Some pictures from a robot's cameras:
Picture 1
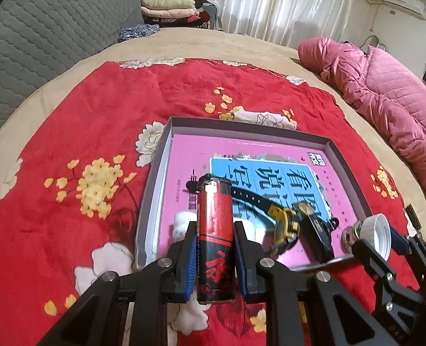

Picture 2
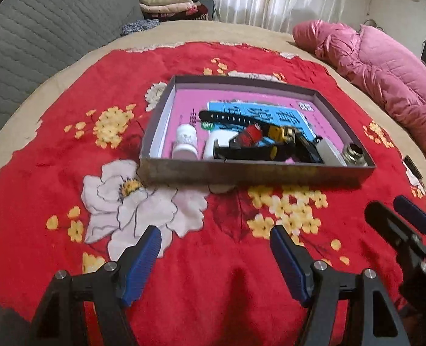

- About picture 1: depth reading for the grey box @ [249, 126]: 295 mm
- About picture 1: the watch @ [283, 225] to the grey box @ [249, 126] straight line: 179 mm
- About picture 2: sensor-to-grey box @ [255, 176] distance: 190 mm
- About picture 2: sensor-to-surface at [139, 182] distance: 188 mm
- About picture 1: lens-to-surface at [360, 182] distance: 286 mm
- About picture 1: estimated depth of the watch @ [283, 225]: 171 mm
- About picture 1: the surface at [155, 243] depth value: 175 mm
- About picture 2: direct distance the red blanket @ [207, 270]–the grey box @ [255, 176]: 104 mm
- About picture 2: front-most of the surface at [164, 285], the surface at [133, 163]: the surface at [164, 285]
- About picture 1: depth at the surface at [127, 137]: 268 mm
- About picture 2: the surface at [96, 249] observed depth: 133 mm
